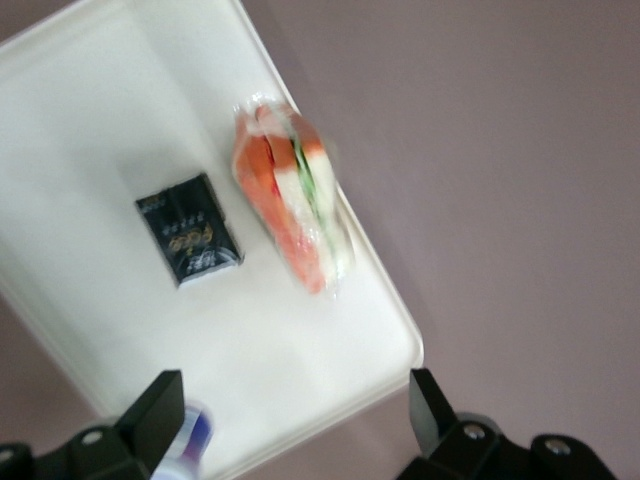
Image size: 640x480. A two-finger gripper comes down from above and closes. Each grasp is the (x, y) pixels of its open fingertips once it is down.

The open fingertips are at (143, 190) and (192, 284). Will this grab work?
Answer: Yes

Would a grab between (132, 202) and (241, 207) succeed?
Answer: No

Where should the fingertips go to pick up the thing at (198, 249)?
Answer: [[176, 175], [215, 276]]

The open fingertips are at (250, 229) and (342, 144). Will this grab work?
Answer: Yes

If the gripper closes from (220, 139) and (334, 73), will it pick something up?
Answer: No

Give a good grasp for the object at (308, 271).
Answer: [[246, 232], [350, 157]]

